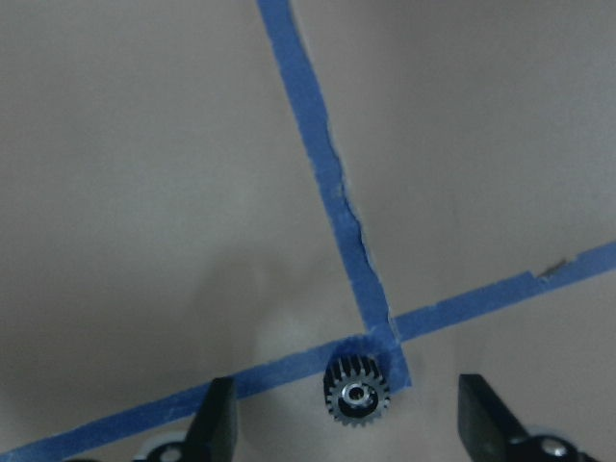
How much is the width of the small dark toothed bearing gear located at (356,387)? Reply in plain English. The real-world width of the small dark toothed bearing gear located at (356,387) is close to 0.9 inches.
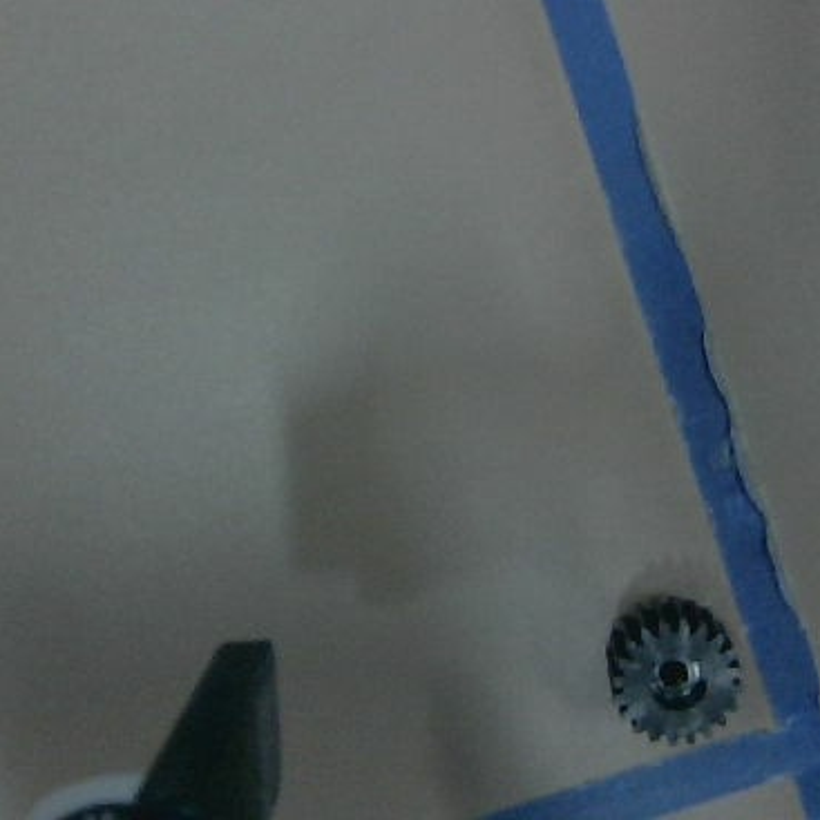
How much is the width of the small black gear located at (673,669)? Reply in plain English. The real-world width of the small black gear located at (673,669) is close to 0.9 inches.
